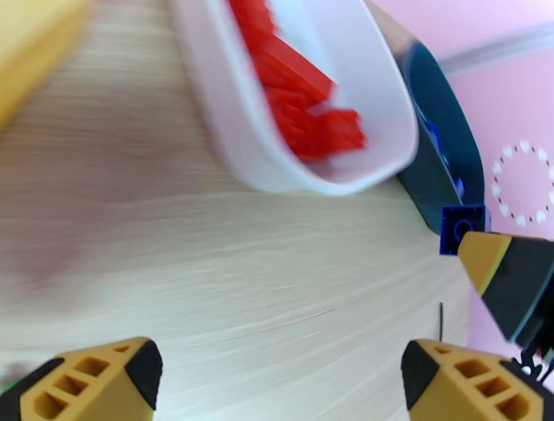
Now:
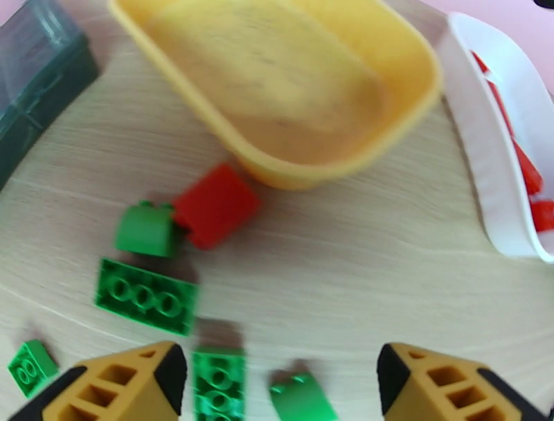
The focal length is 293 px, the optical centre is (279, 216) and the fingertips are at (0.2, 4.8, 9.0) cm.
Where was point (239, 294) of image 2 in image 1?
out of view
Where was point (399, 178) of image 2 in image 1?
[74, 116]
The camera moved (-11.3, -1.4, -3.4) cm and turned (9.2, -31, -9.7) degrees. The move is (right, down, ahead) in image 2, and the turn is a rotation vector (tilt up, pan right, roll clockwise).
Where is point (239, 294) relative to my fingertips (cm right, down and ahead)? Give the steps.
Same point in image 1: out of view, so can't triangulate
Estimated depth ≈ 17.7 cm
Right of the camera = (x − centre x) × depth ÷ focal length = (239 − 279) × 17.7 ÷ 293 = -2.4 cm
Down from the camera = (y − centre y) × depth ÷ focal length = (294 − 216) × 17.7 ÷ 293 = 4.7 cm
Offset = (right, down, depth) − fingertips = (-2.4, 4.7, 17.7) − (0.2, 4.8, 9.0) = (-2.6, -0.1, 8.7) cm
Would the fingertips close on that exact spot? no
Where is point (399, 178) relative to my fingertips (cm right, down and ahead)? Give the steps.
Same point in image 1: (74, 116)
Lens distortion: too large to triangulate
Estimated depth ≈ 20.6 cm
Right of the camera ≈ 9.1 cm
Down from the camera ≈ -2.9 cm
Offset = (right, down, depth) − fingertips = (9.1, -2.9, 20.6) − (0.2, 4.8, 9.0) = (8.9, -7.7, 11.6) cm
Would the fingertips close on that exact spot? no
